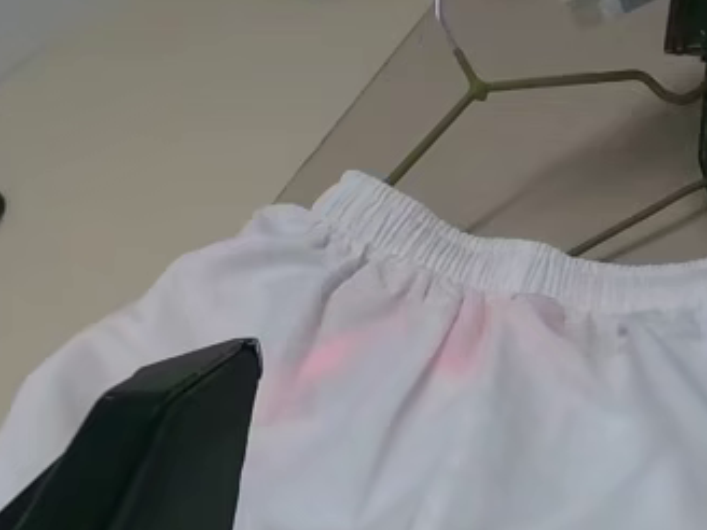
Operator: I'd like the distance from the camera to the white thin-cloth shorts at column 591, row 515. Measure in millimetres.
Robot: roughly 253 mm
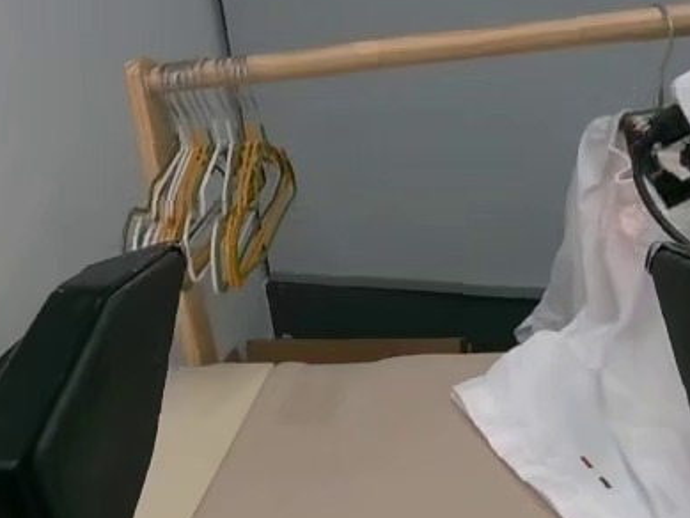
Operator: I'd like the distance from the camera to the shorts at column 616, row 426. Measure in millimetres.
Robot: roughly 547 mm
